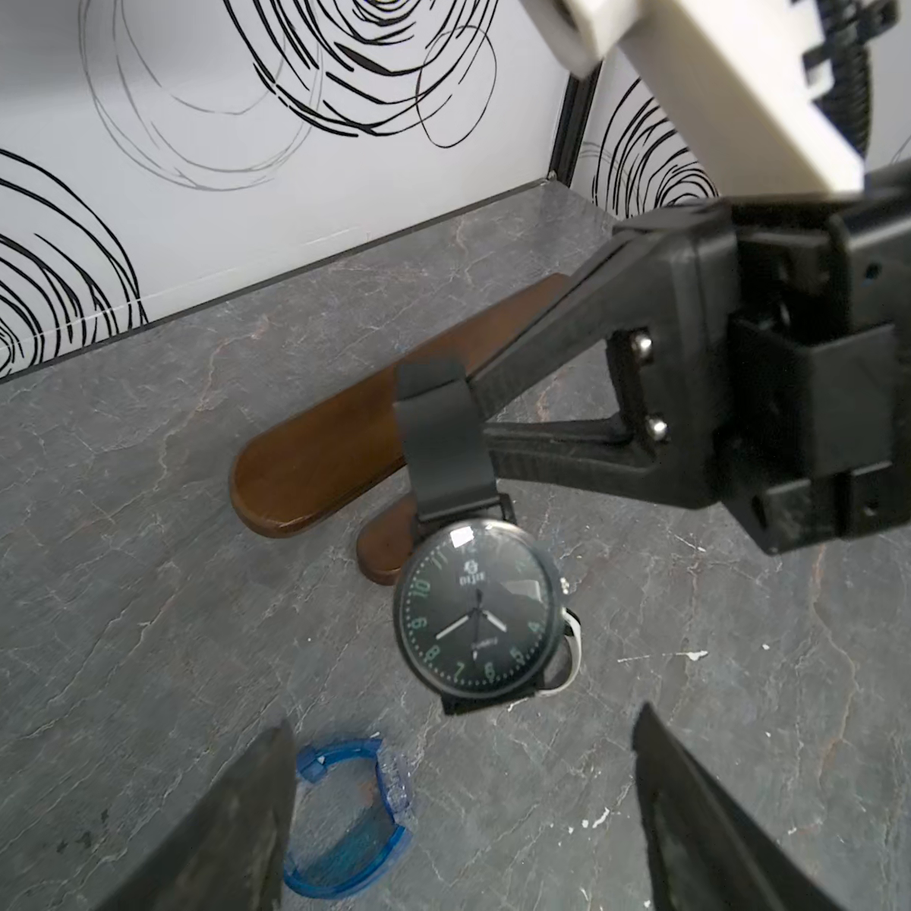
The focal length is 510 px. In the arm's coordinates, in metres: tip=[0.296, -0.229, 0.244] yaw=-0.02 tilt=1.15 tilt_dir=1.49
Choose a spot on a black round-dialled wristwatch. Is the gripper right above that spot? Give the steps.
Black round-dialled wristwatch: at (475, 616)
Where the gripper would land: (410, 850)
Error right in the image ≈ 0.002 m
Error up in the image ≈ 0.025 m
Image right, in the arm's axes = (cos(yaw), sin(yaw)) = (cos(-0.02), sin(-0.02)) = (1.000, -0.020)
Image up, in the arm's axes = (-sin(yaw), cos(yaw)) = (0.020, 1.000)
Move = error right * image right + error up * image up = 0.002 * (1.000, -0.020) + 0.025 * (0.020, 1.000) = (0.003, 0.025) m
Target = tip + move = (0.296, -0.229) + (0.003, 0.025) = (0.299, -0.204) m
Length of the move = sqrt(0.003^2 + 0.025^2) = 0.025 m
Lined up (within 0.02 m)? 0.025 >= 0.02, so no
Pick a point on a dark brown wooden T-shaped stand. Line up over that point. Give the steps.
Dark brown wooden T-shaped stand: at (320, 465)
Where the gripper would land: (410, 850)
Error right in the image ≈ -0.056 m
Error up in the image ≈ 0.127 m
Image right, in the arm's axes = (cos(yaw), sin(yaw)) = (cos(-0.02), sin(-0.02)) = (1.000, -0.020)
Image up, in the arm's axes = (-sin(yaw), cos(yaw)) = (0.020, 1.000)
Move = error right * image right + error up * image up = -0.056 * (1.000, -0.020) + 0.127 * (0.020, 1.000) = (-0.053, 0.128) m
Target = tip + move = (0.296, -0.229) + (-0.053, 0.128) = (0.243, -0.101) m
Length of the move = sqrt((-0.053)^2 + 0.128^2) = 0.139 m
Lined up before moving (within 0.02 m)? 0.139 >= 0.02, so no
